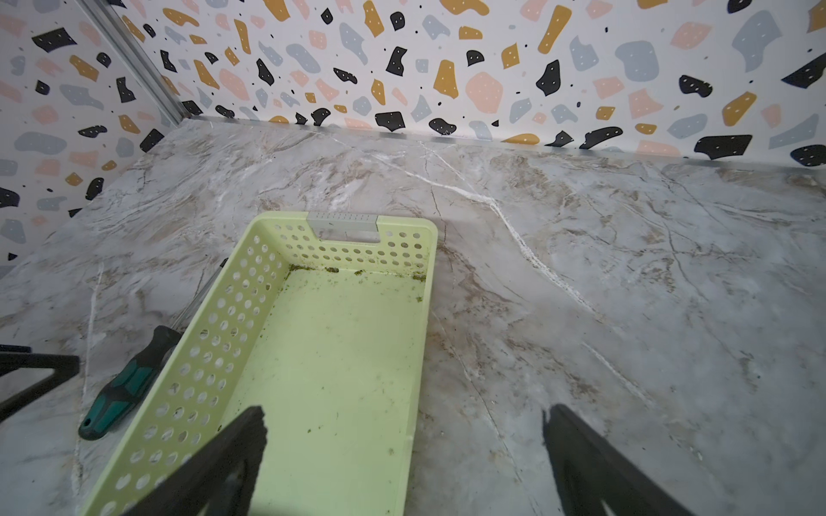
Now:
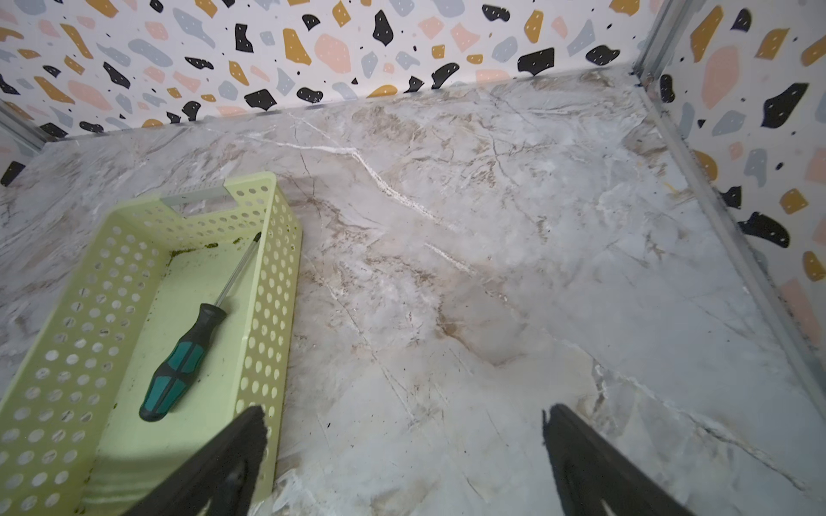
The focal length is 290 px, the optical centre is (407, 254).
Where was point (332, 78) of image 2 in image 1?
[473, 115]
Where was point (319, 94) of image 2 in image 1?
[452, 128]
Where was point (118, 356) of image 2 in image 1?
[232, 373]
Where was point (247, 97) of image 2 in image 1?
[378, 115]
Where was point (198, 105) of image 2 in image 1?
[328, 112]
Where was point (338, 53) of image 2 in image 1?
[490, 93]
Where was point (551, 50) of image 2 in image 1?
[748, 138]
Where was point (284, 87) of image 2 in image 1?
[418, 114]
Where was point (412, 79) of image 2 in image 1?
[561, 133]
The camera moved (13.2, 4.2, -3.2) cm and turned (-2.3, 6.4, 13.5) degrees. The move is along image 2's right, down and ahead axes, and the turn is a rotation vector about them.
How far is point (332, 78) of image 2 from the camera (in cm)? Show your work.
Same point in image 1: (473, 115)
Lens distortion: small, but non-square pixels can throw off triangulation
Depth: about 51.1 cm
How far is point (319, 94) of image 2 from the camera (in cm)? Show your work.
Same point in image 1: (452, 128)
Lens distortion: small, but non-square pixels can throw off triangulation
Depth: about 53.5 cm
